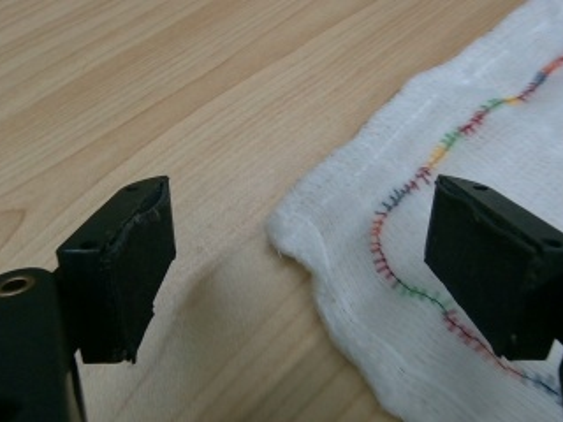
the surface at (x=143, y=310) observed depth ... 7.9 centimetres
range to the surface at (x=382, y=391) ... 10.1 centimetres
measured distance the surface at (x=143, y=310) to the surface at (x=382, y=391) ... 6.6 centimetres
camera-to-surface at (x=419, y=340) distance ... 10.7 centimetres
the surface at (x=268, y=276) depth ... 11.5 centimetres
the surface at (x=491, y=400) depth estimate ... 10.1 centimetres
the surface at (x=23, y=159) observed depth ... 13.4 centimetres
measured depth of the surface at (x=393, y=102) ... 14.6 centimetres
